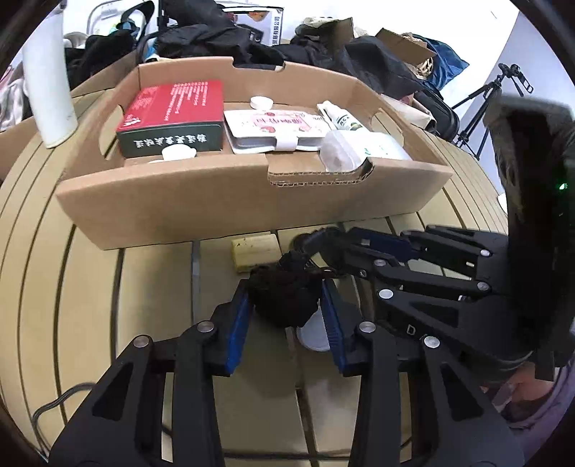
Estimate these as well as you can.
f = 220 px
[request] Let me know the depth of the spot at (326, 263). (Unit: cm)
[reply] Roughly 15.9 centimeters from the viewpoint.
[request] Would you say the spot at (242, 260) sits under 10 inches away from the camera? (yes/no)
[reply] Yes.
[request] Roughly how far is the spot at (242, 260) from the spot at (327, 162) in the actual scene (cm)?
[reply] About 13.3 centimeters.
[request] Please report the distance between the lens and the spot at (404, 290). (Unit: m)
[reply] 0.097 meters.
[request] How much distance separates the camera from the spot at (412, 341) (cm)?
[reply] The camera is 6.8 centimeters from the spot at (412, 341).
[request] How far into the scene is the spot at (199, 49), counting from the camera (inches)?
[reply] Roughly 13.7 inches from the viewpoint.
